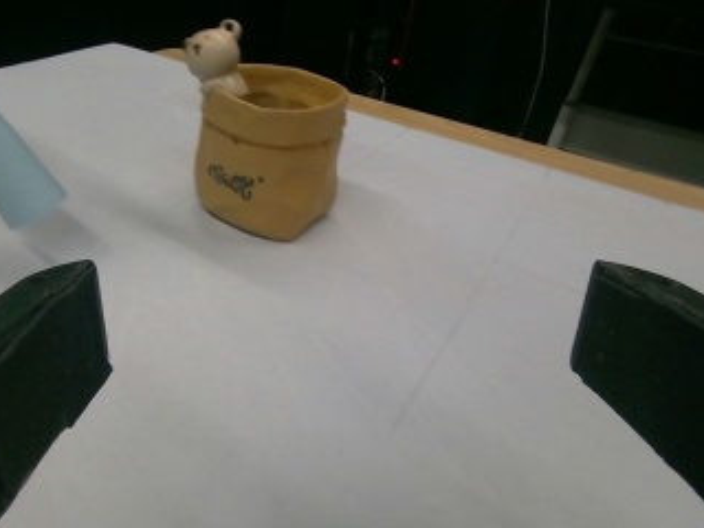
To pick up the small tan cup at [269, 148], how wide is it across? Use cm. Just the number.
7.6

